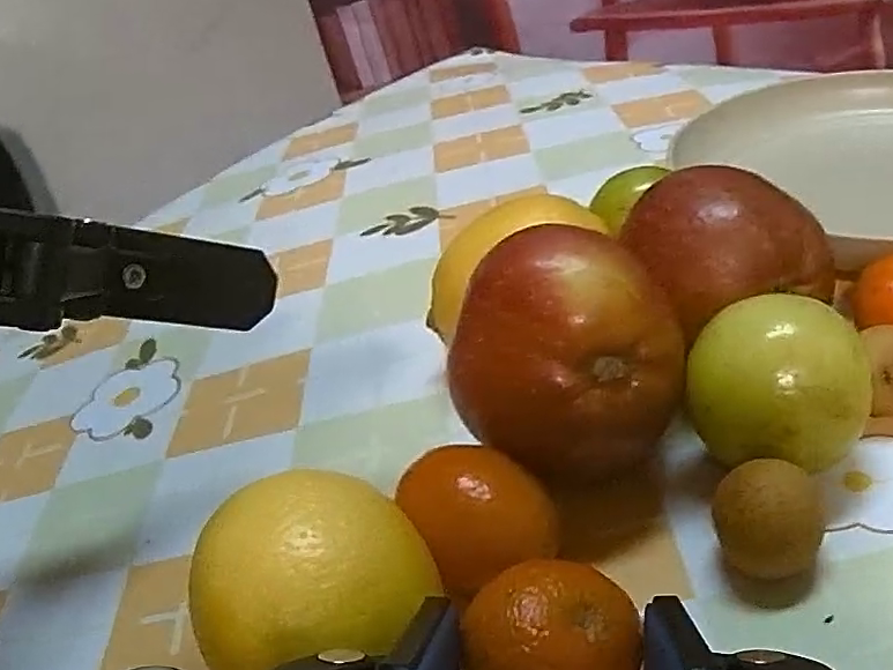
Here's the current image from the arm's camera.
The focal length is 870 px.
the small brown fruit near (x=767, y=508) - width: 1.0 inches
the large lemon near (x=305, y=560) to the small brown fruit near (x=767, y=508) dist: 3.9 inches
the large lemon near (x=305, y=560) camera distance: 6.2 inches
